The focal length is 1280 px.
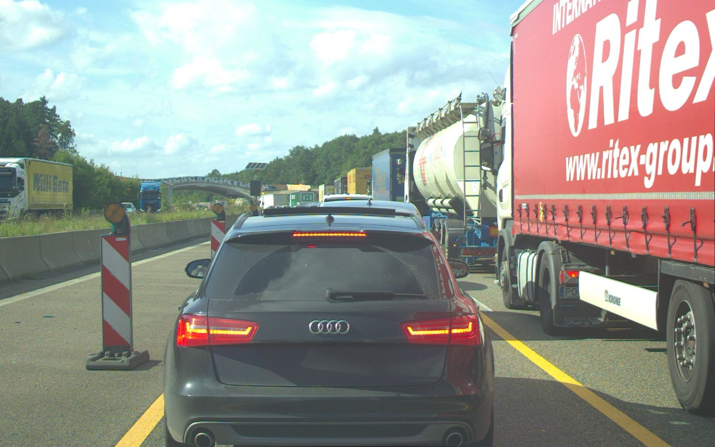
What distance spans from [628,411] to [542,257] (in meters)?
6.60

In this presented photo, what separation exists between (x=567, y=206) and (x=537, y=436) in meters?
5.68

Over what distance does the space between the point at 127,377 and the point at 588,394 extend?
4.03m

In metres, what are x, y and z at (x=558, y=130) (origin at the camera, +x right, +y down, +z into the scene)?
(2.30, -0.99, 14.43)

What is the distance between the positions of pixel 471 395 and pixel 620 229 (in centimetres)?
519

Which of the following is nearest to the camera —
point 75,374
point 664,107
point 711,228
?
point 711,228

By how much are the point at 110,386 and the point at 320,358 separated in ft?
15.4

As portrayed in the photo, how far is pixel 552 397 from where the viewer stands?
33.5 ft

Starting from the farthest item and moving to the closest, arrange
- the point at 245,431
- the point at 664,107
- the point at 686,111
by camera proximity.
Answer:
the point at 664,107 > the point at 686,111 > the point at 245,431

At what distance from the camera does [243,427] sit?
6350 mm

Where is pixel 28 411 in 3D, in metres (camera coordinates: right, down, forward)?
(-2.37, 1.39, 9.27)

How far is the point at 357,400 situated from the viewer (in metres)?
6.38

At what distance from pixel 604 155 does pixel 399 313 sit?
19.6 ft

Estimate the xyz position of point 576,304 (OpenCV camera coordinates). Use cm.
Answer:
(243, 93, 1399)

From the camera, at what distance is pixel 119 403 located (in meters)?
9.65

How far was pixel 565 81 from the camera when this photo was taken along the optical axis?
14.0m

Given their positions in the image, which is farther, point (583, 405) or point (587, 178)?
point (587, 178)

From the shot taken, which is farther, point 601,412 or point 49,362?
point 49,362

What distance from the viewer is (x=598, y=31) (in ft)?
39.6

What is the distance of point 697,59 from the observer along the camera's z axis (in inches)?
347

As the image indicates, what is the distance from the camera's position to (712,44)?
333 inches

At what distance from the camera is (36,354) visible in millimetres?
12610

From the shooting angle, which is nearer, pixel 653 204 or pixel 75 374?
pixel 653 204
